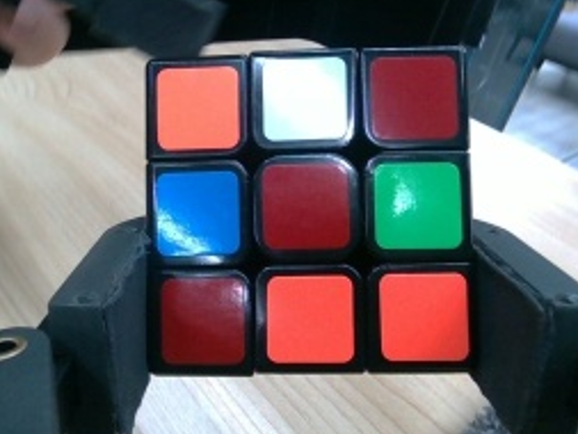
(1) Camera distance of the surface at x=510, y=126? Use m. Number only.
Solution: 2.375
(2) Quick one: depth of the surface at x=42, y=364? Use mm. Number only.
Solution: 60
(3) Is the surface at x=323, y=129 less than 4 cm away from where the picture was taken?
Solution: no
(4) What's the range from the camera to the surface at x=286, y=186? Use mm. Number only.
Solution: 88
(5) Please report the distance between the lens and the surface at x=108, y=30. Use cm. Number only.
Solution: 15.5
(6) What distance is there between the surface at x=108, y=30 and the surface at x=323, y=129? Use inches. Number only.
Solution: 4.0
